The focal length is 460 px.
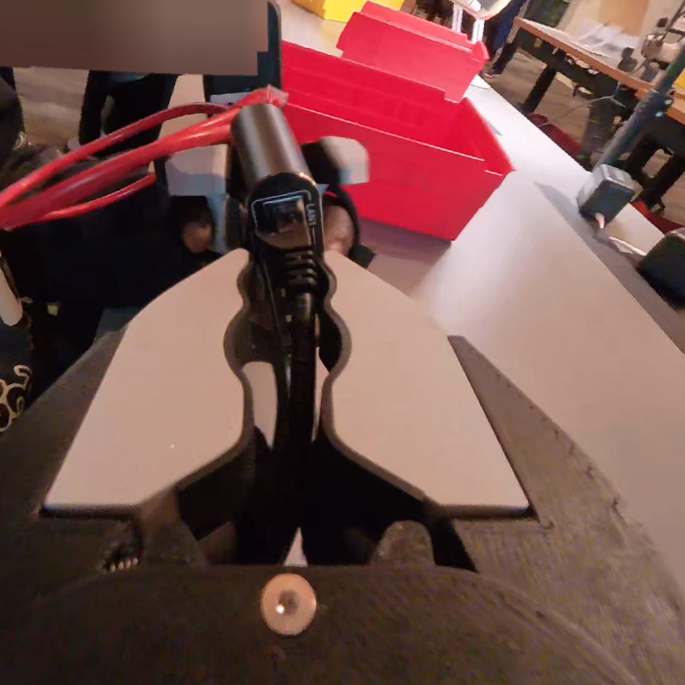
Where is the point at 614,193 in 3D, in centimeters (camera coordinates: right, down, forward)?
(38.1, -22.2, 69.0)

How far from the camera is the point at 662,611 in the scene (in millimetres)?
63

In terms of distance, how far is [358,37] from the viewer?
0.85 m

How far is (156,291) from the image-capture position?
31.5cm

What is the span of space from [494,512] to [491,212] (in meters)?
0.61

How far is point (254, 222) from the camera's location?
4.73 inches

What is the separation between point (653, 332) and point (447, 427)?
560 millimetres

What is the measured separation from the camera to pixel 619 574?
2.57 inches

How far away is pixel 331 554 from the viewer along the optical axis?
0.831ft

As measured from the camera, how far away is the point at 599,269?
0.61 meters

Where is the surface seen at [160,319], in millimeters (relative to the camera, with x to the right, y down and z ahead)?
(-39, -6, 94)

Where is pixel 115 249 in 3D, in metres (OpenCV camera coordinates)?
(-0.156, -0.066, 0.293)

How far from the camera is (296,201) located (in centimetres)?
11.9

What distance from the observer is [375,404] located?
0.08 meters
